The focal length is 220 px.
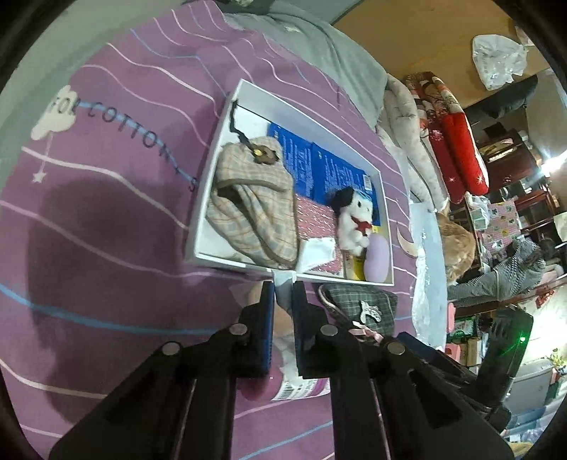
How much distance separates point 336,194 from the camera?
24.6 centimetres

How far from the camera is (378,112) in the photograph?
63.7 centimetres

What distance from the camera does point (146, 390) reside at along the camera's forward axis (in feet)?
0.150

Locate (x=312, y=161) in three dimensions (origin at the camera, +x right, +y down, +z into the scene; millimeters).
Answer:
(41, -93, 270)

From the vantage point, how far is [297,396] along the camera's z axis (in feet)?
0.441

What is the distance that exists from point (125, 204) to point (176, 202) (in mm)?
45

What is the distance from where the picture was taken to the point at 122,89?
0.108 m

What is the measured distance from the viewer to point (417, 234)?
0.462m

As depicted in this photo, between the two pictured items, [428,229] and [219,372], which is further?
[428,229]

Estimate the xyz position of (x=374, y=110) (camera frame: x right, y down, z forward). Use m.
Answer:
(0.319, -0.422, 0.611)

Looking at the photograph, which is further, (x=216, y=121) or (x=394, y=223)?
(x=394, y=223)

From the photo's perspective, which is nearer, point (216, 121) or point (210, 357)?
point (210, 357)

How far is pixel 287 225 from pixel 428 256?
0.843 m

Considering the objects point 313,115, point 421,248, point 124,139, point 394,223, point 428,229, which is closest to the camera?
point 124,139

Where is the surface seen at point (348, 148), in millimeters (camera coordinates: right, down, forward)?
(97, -124, 287)

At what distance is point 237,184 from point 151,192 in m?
0.063

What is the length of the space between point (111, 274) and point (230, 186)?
4.03 inches

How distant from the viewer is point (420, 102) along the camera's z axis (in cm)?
61.7

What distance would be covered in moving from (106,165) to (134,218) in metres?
0.039

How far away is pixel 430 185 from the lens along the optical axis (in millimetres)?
766

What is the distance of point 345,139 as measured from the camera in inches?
12.15

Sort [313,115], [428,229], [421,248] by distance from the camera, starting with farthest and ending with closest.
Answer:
[428,229] → [421,248] → [313,115]

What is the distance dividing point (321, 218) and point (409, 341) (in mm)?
175
